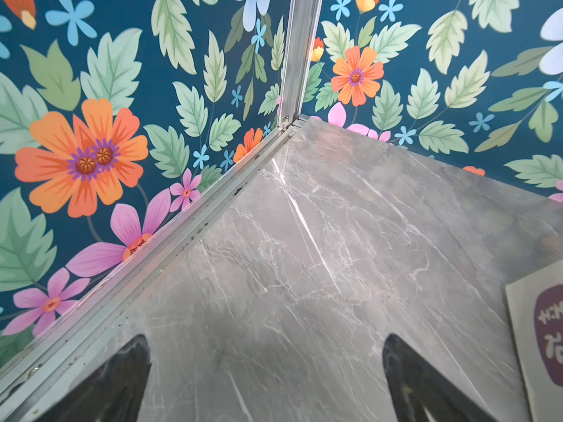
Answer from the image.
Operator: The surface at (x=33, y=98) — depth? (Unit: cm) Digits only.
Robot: 14.6
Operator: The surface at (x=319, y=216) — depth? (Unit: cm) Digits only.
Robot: 28.3
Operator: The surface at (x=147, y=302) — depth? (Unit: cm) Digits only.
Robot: 19.0
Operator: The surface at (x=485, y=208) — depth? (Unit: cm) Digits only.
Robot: 33.8
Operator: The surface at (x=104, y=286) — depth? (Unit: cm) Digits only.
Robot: 23.9
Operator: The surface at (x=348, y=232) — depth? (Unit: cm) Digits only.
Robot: 27.3
